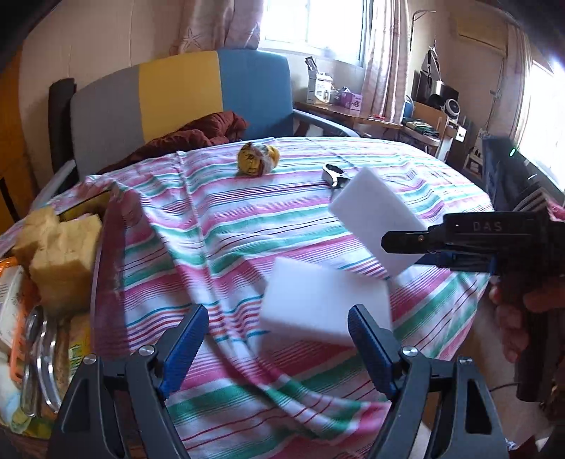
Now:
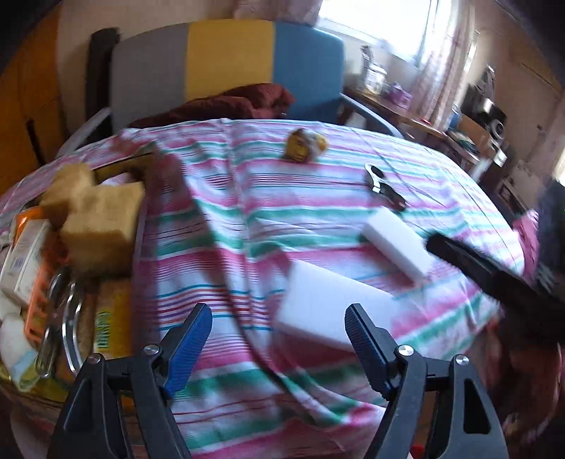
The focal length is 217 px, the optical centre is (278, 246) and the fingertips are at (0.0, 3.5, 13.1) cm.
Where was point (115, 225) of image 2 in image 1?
[74, 256]
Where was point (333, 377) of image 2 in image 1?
[327, 380]
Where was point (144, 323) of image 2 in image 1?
[115, 353]
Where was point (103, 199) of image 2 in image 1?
[63, 233]
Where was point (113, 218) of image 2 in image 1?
[72, 250]
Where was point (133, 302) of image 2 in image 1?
[101, 333]
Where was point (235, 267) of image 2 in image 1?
[199, 283]
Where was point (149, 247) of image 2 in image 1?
[115, 280]
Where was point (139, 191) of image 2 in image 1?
[96, 223]
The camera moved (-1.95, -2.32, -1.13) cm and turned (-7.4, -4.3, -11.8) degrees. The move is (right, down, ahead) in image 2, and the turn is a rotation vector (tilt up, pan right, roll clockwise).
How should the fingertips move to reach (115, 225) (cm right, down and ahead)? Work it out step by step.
Same point in image 1: (74, 256)
Lens distortion: too large to triangulate
Estimated depth ≈ 13.7 cm
Right of the camera ≈ -13.0 cm
Down from the camera ≈ -1.7 cm
From the fingertips = (right, down, depth) − fingertips = (-13.0, -1.7, 13.7) − (0.0, 3.5, 13.1) = (-13.0, -5.2, 0.6) cm
If I closed now, would that point be between the fingertips? no
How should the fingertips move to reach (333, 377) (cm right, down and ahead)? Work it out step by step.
Same point in image 1: (327, 380)
Lens distortion: too large to triangulate
Estimated depth ≈ 14.7 cm
Right of the camera ≈ 4.4 cm
Down from the camera ≈ 10.5 cm
From the fingertips = (right, down, depth) − fingertips = (4.4, 10.5, 14.7) − (0.0, 3.5, 13.1) = (4.4, 7.0, 1.6) cm
If I closed now, would that point be between the fingertips? no
